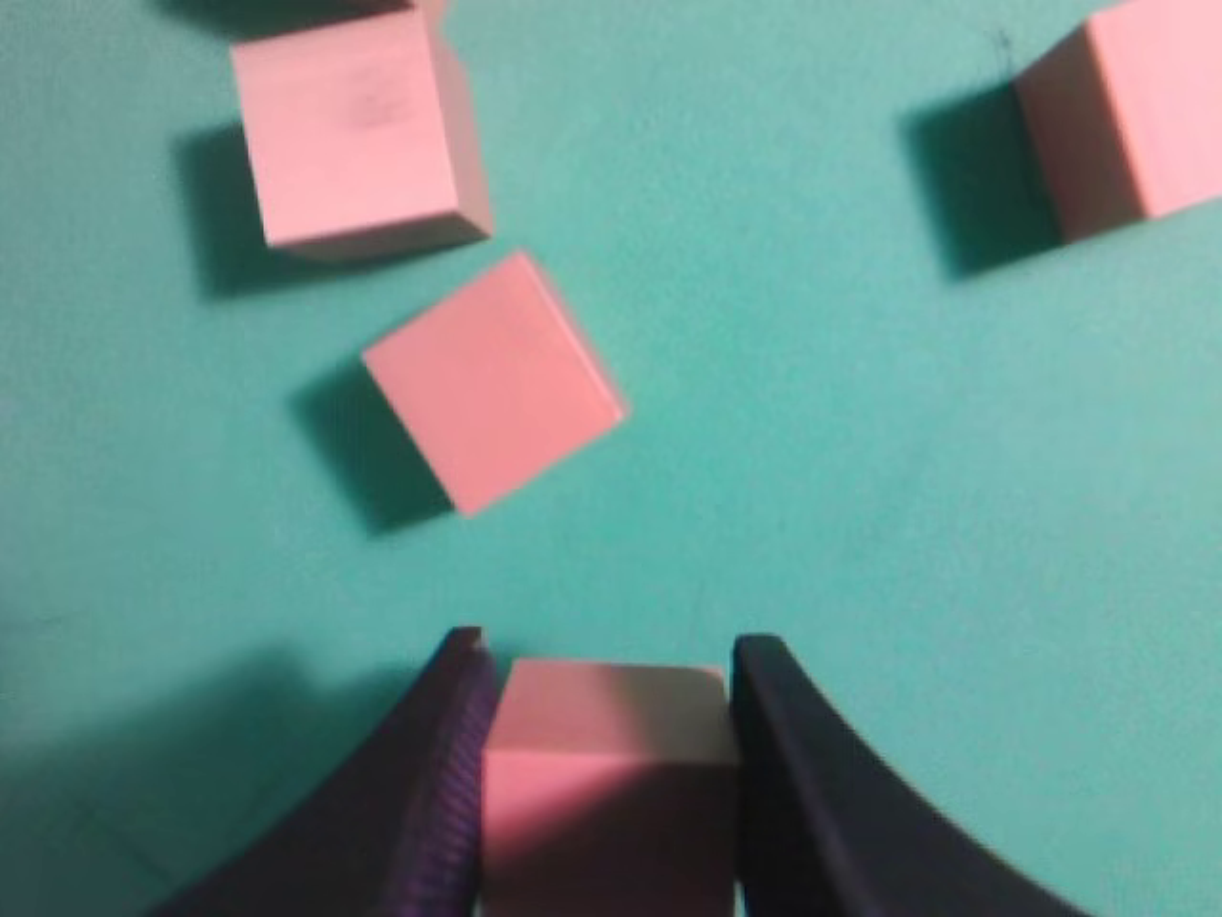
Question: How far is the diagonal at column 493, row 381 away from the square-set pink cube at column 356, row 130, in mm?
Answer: Straight line: 43 mm.

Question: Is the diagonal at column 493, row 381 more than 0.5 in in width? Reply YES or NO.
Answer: YES

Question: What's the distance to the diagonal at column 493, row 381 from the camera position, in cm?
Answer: Estimated at 14.3 cm.

